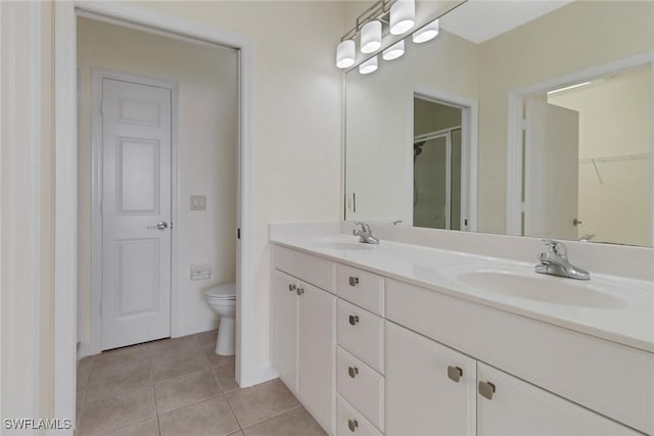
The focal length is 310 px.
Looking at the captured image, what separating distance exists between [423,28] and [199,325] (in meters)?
2.55

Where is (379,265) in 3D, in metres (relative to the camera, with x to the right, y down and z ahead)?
(0.18, 0.17, 1.08)

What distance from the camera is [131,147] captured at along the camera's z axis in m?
2.24

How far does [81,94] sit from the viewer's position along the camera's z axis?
2.06 meters

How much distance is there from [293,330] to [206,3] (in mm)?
1763

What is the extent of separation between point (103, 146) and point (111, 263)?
2.69ft

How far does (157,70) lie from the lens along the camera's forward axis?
2.33 m

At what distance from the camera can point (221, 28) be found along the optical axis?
1.67m

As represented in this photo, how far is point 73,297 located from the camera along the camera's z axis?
1348mm

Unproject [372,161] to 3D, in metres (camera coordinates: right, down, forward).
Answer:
(0.29, -0.36, 1.99)

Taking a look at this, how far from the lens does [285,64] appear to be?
1.87 metres

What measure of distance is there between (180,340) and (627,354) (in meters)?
2.55

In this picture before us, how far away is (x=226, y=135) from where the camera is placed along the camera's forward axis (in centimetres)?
259

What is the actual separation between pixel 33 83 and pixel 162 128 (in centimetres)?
139

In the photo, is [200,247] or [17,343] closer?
[17,343]

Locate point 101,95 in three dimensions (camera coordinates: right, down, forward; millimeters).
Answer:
(-1546, -842, 2131)

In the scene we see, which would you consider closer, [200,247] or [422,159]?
[422,159]

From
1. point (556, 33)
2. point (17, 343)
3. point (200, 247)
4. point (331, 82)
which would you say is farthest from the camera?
point (200, 247)

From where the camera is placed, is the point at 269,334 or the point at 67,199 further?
the point at 269,334

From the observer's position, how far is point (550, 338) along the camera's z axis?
2.04 ft

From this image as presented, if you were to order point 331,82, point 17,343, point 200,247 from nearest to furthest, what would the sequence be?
point 17,343, point 331,82, point 200,247

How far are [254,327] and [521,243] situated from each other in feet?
4.65

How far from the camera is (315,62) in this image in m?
1.99
